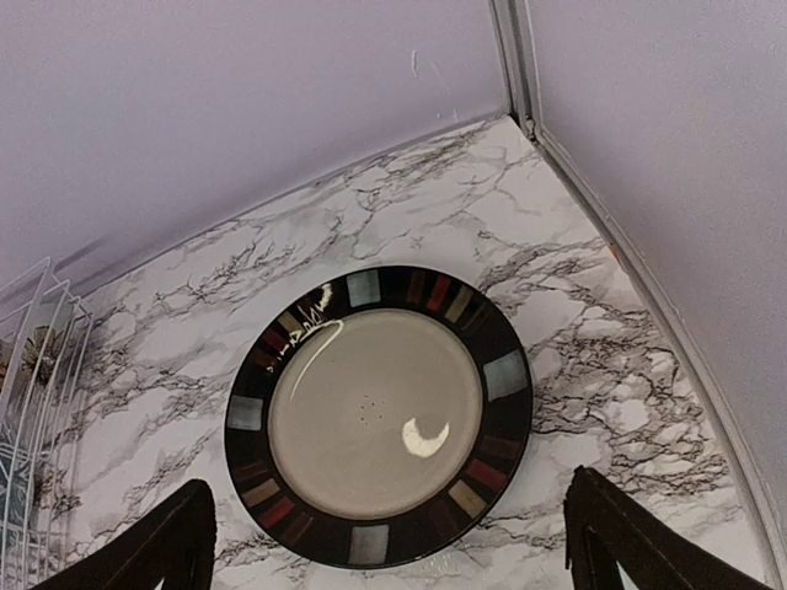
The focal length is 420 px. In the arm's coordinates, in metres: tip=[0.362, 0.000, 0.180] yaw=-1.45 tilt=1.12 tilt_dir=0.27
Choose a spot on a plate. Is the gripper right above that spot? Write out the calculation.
Plate: pixel (381, 406)
Going straight down, the gripper lands at: (466, 536)
Error right in the picture ≈ -0.054 m
Error up in the picture ≈ 0.095 m
Picture right, in the arm's axes = (cos(yaw), sin(yaw)) = (cos(-1.45), sin(-1.45)) = (0.121, -0.993)
Picture up, in the arm's axes = (-sin(yaw), cos(yaw)) = (0.993, 0.121)
Move = error right × picture right + error up × picture up = -0.054 × (0.121, -0.993) + 0.095 × (0.993, 0.121) = (0.088, 0.065) m
Goal = tip + move = (0.362, 0.000) + (0.088, 0.065) = (0.450, 0.065) m
Length of the move = √(0.088² + 0.065²) = 0.109 m
Lined up (within 0.02 m)? 0.109 ≥ 0.02, so no
